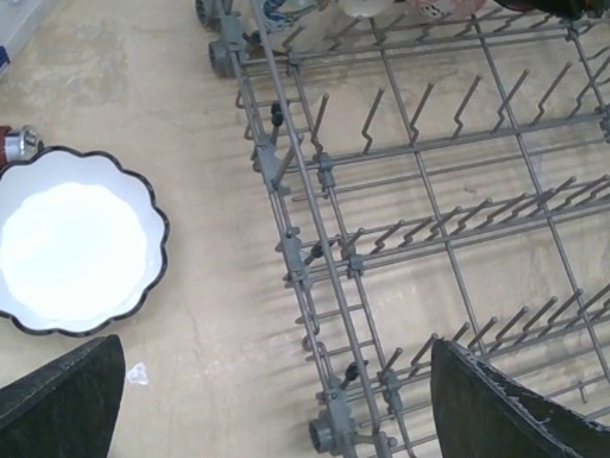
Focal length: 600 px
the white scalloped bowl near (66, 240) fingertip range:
0.362 metres.
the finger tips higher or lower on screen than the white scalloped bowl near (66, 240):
Lower.
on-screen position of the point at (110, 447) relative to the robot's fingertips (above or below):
Below.
